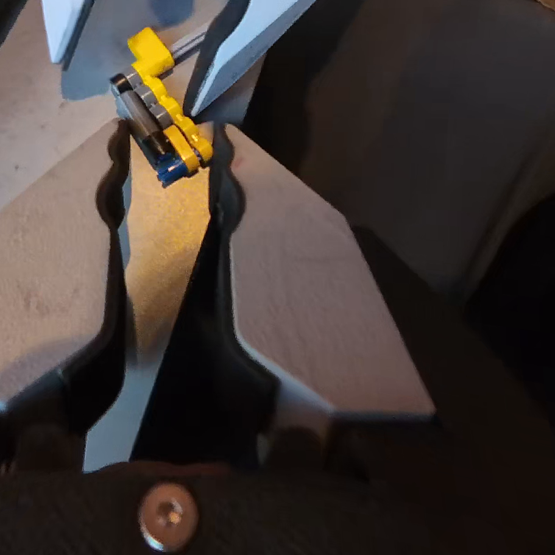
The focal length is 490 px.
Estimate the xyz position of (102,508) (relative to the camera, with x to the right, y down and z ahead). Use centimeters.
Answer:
(-1.9, 2.3, 5.4)

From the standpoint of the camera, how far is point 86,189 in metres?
0.095

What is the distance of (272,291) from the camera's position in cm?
8.4

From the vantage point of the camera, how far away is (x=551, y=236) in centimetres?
24.1

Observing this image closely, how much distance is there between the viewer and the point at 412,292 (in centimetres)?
8.9

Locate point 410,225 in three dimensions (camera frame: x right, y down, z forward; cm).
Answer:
(6.3, -3.0, 26.4)

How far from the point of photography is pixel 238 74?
0.134m

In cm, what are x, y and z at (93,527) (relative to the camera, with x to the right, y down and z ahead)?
(-1.9, 2.4, 5.2)

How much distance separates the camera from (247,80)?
15.1cm

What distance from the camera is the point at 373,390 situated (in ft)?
0.245

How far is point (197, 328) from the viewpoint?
149mm

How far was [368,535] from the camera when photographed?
2.28 inches
